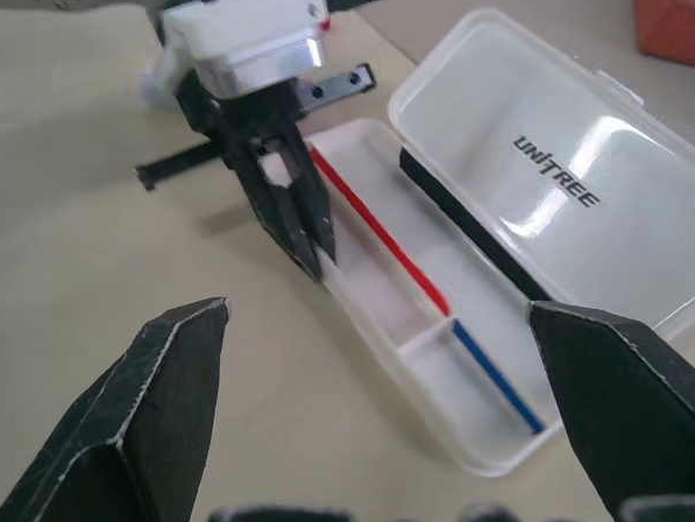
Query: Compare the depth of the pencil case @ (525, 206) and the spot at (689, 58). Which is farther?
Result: The spot at (689, 58) is deeper.
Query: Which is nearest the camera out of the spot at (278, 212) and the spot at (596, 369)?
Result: the spot at (596, 369)
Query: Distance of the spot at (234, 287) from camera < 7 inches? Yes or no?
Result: No
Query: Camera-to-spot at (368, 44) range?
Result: Approximately 13.8 inches.
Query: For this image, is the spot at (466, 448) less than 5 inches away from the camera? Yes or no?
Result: No
